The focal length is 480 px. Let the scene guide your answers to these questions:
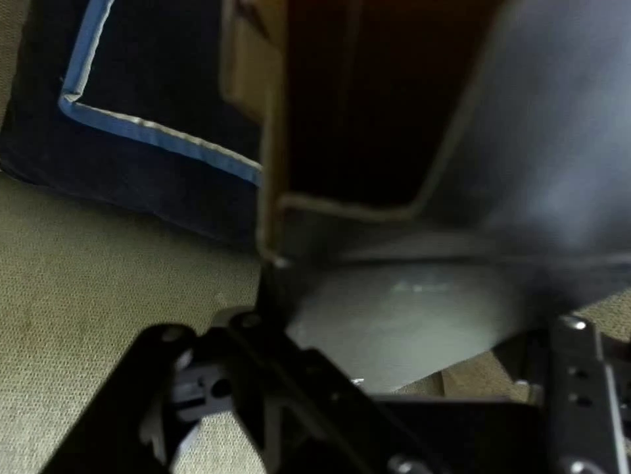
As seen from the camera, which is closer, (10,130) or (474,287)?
(474,287)

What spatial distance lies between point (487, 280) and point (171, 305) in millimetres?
406

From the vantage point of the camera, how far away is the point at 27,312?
42.6 cm

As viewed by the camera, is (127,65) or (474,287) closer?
(474,287)

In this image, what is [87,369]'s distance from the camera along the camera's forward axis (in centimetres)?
42.8

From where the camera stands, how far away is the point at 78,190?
45.7 cm

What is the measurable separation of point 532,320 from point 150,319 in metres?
0.400

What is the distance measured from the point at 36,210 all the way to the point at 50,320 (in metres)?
0.123

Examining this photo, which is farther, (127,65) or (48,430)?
(48,430)

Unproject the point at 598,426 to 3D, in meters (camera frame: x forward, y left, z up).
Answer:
(0.082, -0.046, -0.031)

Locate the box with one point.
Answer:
[403, 315]

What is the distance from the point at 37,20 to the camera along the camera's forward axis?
392 mm

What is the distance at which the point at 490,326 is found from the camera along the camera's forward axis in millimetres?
139

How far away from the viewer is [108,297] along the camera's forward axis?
457 millimetres

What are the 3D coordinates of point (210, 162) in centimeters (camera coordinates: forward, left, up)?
(41.0, 9.0, 6.4)

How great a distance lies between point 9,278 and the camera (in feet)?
1.422

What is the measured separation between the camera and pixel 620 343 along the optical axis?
0.419 feet

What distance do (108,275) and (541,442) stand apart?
0.457 m
